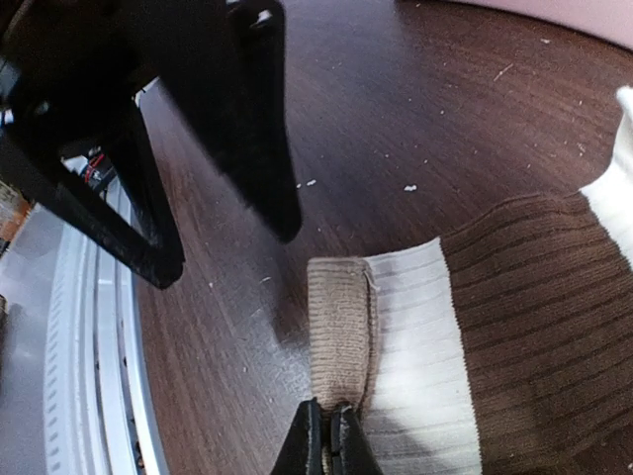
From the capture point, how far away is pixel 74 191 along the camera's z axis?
0.081 metres

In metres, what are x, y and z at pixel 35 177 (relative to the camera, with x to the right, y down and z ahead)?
(-0.083, -0.017, 0.072)

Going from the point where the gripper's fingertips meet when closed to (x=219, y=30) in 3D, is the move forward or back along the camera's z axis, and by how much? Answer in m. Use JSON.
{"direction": "back", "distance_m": 0.039}

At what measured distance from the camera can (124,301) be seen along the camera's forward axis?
0.185 meters

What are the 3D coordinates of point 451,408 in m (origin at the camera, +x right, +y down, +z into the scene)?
(0.038, 0.050, 0.084)

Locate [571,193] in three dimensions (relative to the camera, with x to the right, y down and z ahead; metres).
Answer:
(0.091, -0.015, 0.098)

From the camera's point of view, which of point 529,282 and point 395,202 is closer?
point 529,282

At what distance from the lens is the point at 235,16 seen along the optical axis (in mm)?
79

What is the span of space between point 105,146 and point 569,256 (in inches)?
6.66

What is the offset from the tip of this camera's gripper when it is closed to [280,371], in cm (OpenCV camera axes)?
(-1.7, -0.4, 2.4)

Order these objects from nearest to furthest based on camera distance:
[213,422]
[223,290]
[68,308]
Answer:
[213,422] < [223,290] < [68,308]

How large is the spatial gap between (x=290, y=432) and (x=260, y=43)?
110 millimetres

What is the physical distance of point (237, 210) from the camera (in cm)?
17.6

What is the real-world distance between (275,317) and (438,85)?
0.140 metres

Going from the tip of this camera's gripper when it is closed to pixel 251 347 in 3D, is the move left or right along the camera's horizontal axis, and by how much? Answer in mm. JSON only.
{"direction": "left", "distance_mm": 30}

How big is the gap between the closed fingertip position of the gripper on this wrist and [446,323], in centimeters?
4.7

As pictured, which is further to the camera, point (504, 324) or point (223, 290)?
point (223, 290)

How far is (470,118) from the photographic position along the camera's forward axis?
0.137m

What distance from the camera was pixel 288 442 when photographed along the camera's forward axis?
2.68 inches

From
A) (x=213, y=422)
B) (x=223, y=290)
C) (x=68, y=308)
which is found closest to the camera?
(x=213, y=422)

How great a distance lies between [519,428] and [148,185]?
14.4 centimetres

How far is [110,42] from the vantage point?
0.069m

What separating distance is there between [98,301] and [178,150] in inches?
5.39

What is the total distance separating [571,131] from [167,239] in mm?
166

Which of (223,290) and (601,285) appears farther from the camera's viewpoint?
(223,290)

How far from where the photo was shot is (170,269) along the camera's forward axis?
0.108 m

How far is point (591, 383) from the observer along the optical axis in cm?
6.8
